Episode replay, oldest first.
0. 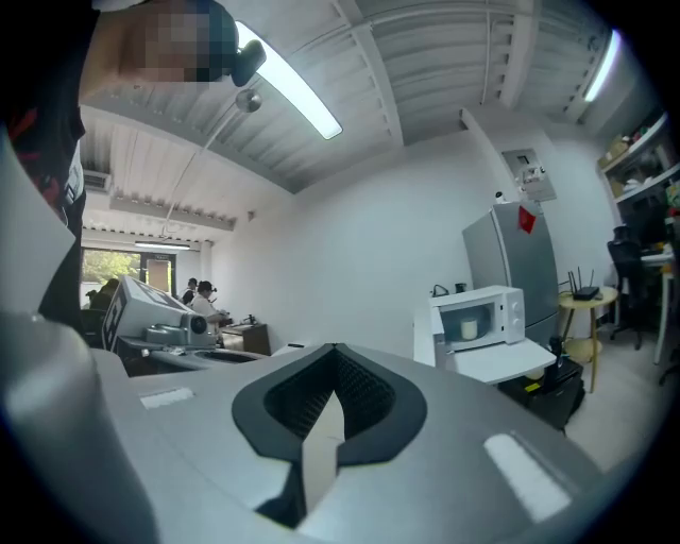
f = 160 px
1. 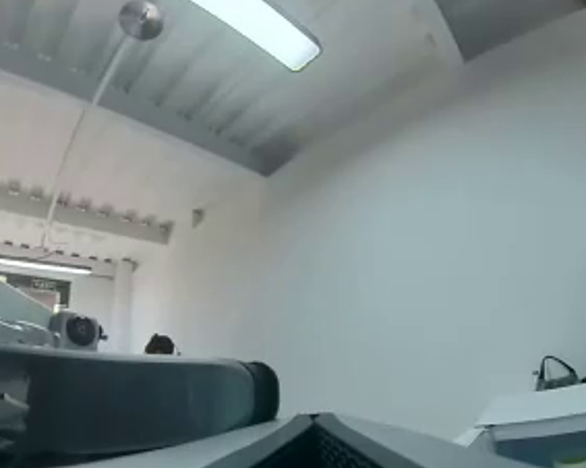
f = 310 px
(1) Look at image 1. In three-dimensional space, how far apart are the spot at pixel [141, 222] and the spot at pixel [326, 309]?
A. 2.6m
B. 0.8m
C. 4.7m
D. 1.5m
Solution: A
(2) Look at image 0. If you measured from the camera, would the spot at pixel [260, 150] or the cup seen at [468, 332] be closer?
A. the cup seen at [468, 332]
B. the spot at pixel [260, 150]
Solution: A
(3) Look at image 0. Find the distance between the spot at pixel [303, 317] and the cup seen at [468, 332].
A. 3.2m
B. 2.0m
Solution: B
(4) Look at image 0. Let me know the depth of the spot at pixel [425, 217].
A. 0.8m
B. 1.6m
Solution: B
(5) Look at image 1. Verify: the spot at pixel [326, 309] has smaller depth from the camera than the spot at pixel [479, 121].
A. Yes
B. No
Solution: B
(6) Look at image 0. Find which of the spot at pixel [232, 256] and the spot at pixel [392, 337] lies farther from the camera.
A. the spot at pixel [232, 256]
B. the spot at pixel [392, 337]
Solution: A
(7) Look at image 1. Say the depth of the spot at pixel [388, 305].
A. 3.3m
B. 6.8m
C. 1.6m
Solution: C
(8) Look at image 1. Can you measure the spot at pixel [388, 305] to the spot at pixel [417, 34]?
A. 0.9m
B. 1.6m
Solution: B
